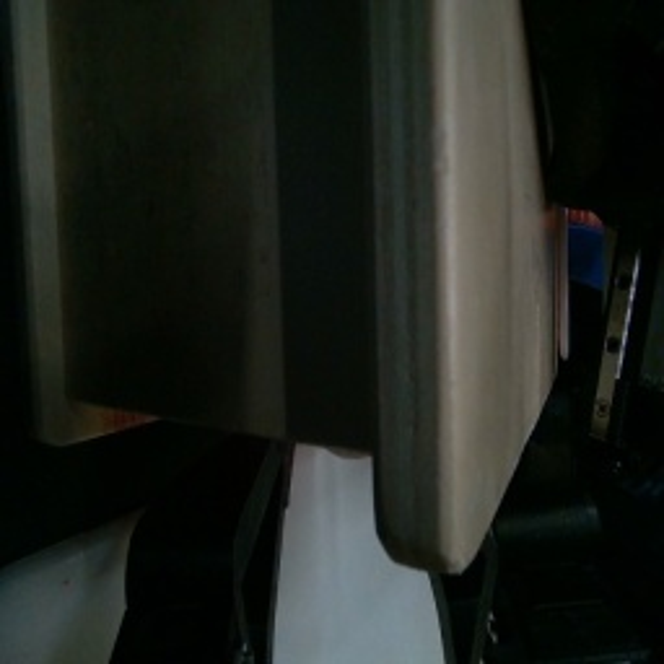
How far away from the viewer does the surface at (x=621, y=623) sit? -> 67 mm
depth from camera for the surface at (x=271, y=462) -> 101 mm
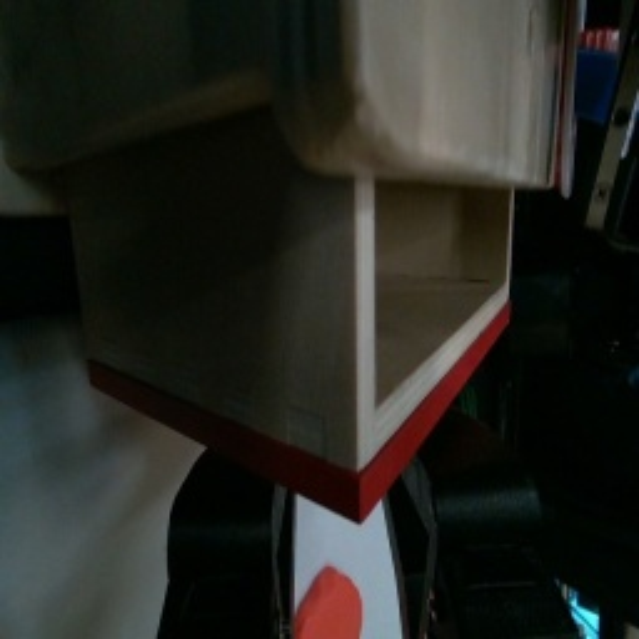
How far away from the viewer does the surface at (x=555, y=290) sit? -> 411 mm
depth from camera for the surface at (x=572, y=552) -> 553 mm
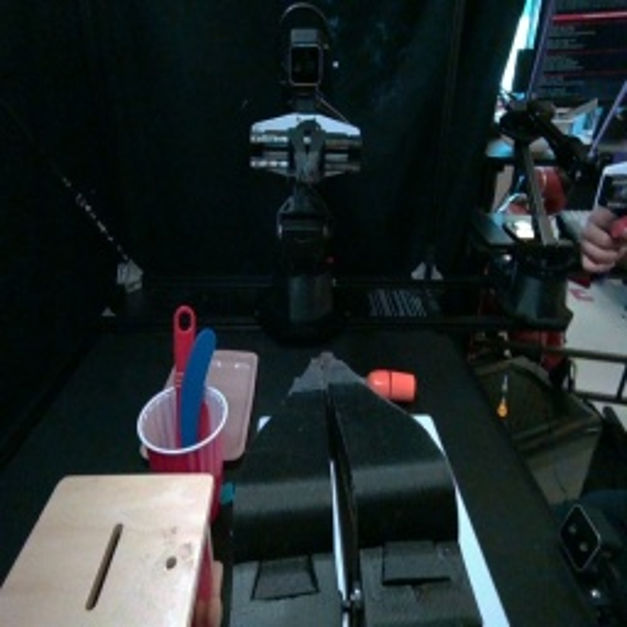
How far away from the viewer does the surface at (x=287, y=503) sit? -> 71 mm
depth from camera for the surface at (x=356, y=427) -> 92 mm
